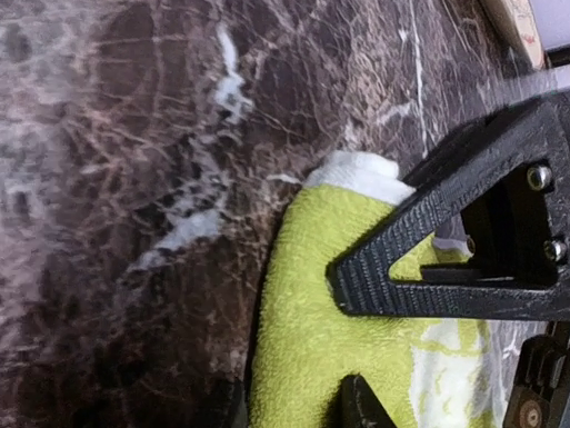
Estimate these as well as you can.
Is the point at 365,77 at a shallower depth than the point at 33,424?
No
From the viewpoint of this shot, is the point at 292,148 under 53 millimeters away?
No
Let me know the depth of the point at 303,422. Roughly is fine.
81 millimeters
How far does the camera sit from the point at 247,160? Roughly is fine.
111 millimeters
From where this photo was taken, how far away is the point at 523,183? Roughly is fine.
92 millimeters
